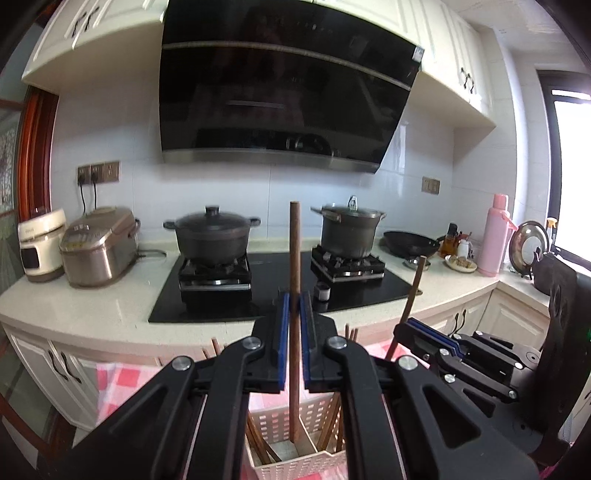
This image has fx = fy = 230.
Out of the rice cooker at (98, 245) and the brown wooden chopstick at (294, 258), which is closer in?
That's the brown wooden chopstick.

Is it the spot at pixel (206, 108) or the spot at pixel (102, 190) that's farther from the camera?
It would be the spot at pixel (102, 190).

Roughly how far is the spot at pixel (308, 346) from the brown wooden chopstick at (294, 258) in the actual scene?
That's roughly 5.4 centimetres.

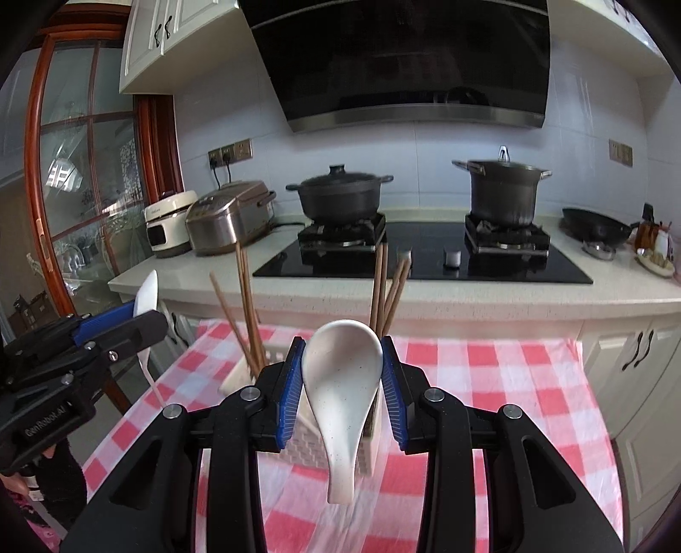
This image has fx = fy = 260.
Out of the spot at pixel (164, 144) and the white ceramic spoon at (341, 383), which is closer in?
That's the white ceramic spoon at (341, 383).

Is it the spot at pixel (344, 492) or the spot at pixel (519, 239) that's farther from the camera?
It would be the spot at pixel (519, 239).

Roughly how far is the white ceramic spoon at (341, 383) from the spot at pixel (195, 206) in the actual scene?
That's roughly 88.9 centimetres.

